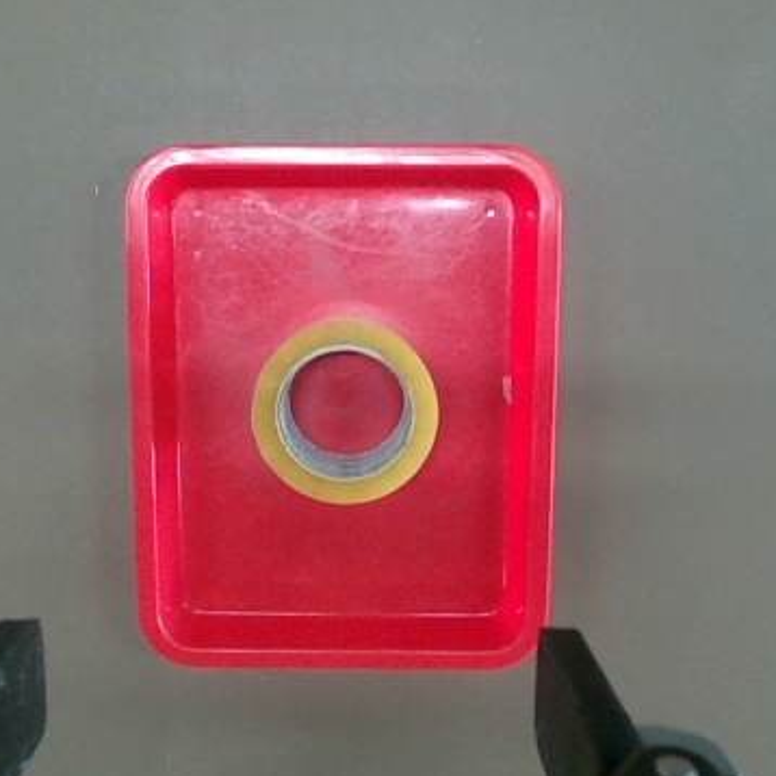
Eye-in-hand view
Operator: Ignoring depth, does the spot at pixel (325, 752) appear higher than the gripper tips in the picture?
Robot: Nope.
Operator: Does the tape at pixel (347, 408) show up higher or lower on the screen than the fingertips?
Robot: Higher.
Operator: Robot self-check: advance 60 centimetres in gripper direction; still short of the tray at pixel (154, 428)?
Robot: Nope.
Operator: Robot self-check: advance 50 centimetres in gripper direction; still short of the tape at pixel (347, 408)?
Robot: Nope.
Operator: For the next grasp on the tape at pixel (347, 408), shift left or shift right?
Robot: Right.
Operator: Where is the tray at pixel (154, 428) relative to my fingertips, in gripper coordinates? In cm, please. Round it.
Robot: 11 centimetres left, 4 centimetres down, 36 centimetres forward.
